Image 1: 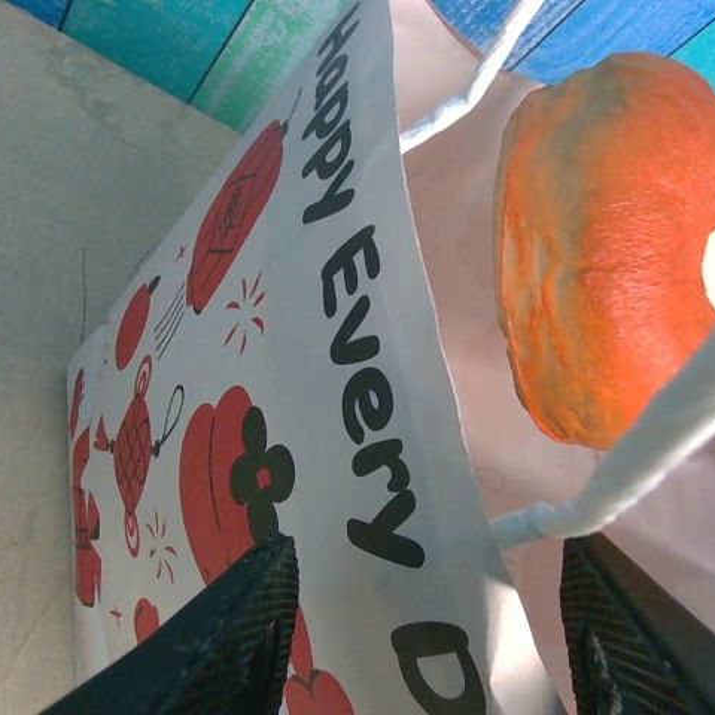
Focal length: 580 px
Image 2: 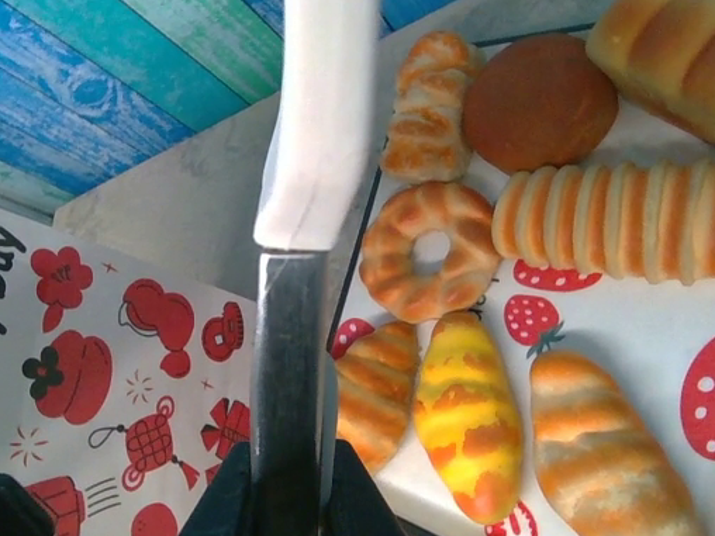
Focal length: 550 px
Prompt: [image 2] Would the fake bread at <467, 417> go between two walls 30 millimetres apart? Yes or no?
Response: No

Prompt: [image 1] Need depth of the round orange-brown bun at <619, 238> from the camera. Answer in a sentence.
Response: The camera depth at the round orange-brown bun at <619, 238> is 117 millimetres.

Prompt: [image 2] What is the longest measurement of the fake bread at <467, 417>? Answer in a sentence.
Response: The span of the fake bread at <467, 417> along its longest direction is 121 millimetres.

